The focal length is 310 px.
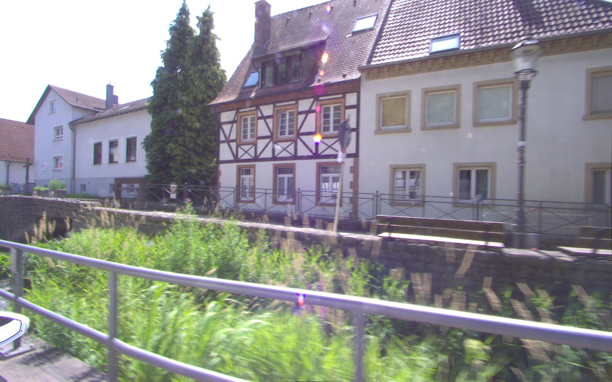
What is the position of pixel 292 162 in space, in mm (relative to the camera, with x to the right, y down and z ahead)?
(-646, -1554, 14827)

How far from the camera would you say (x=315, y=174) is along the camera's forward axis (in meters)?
14.3

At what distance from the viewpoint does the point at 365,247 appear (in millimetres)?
5882

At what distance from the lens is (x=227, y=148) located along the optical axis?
16.9m

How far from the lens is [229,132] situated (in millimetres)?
16832

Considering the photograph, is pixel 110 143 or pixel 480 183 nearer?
pixel 480 183

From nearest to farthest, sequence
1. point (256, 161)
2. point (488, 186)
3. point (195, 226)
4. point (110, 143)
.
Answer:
point (195, 226) < point (488, 186) < point (256, 161) < point (110, 143)

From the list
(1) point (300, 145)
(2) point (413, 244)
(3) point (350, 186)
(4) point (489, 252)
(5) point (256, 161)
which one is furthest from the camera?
(5) point (256, 161)

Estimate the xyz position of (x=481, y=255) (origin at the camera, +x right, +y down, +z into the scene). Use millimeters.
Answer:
(2775, 895, 4964)

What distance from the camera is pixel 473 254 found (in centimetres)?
500

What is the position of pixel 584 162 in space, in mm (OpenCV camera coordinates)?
(8981, -1080, 10112)

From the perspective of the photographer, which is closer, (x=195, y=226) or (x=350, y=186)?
(x=195, y=226)

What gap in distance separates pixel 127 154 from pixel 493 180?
23.8m

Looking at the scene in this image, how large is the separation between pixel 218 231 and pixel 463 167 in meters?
9.09

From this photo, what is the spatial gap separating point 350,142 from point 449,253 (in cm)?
322

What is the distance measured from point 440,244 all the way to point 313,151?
942cm

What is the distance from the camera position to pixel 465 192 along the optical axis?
11.8 meters

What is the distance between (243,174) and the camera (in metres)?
16.7

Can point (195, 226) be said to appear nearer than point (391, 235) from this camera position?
No

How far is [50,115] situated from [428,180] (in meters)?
35.9

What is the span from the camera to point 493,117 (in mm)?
11432

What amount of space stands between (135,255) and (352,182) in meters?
9.00

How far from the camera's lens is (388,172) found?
12818 mm
